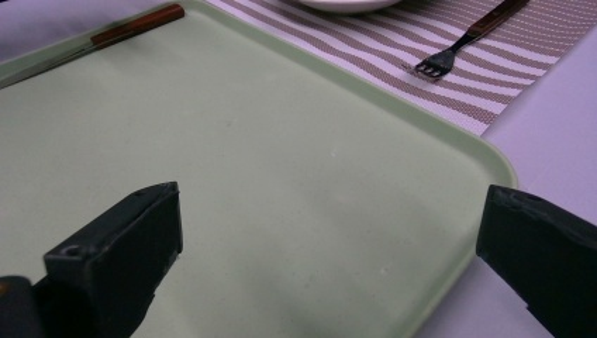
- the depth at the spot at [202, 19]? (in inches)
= 12.9
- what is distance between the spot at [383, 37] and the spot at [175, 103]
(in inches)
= 7.6
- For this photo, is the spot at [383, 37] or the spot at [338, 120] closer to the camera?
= spot at [338, 120]
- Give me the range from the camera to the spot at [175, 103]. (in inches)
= 9.4
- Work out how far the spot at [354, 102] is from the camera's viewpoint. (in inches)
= 8.8
